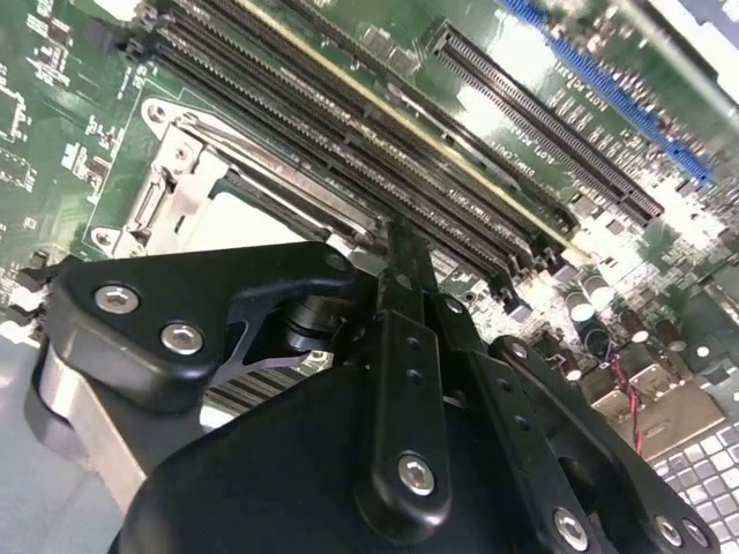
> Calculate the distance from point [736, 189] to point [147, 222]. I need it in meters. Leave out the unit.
0.202
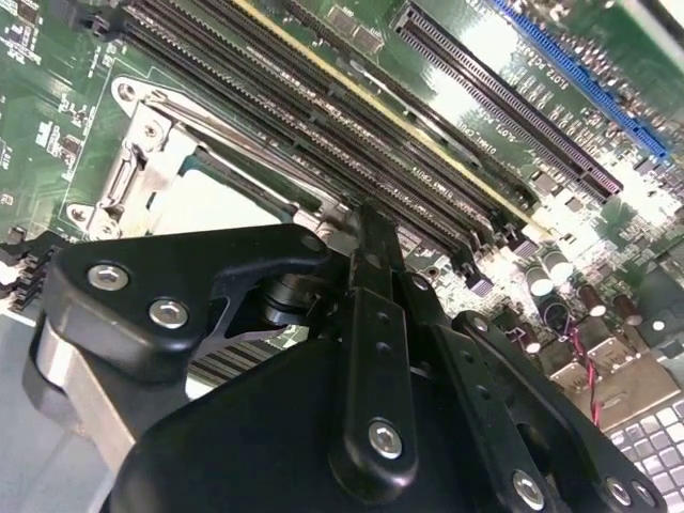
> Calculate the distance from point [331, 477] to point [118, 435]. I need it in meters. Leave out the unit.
0.033
